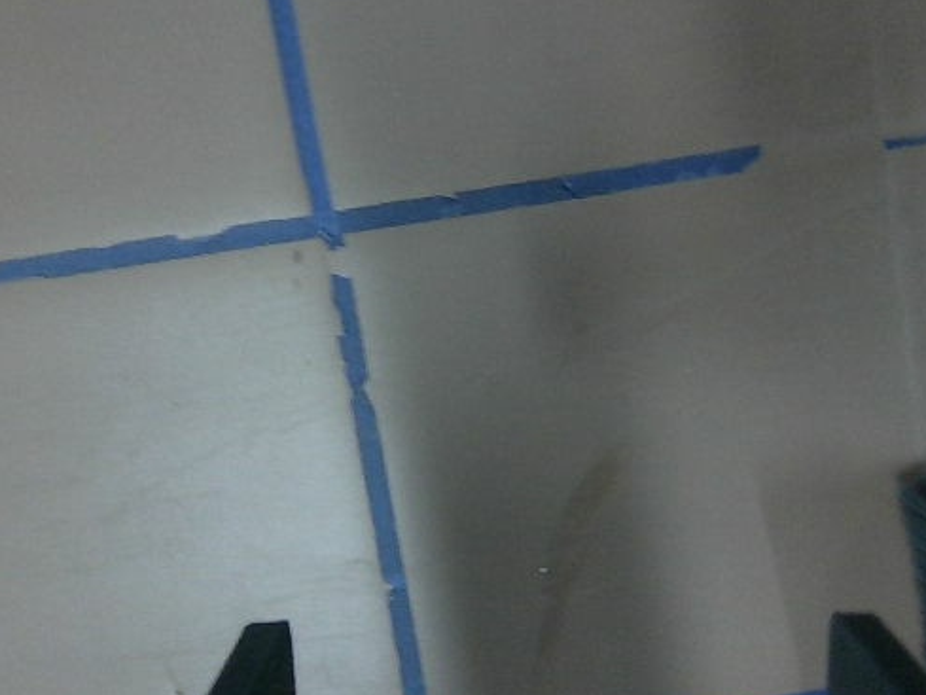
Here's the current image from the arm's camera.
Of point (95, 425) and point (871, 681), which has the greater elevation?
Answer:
Point (871, 681).
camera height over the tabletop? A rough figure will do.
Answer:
374 millimeters.
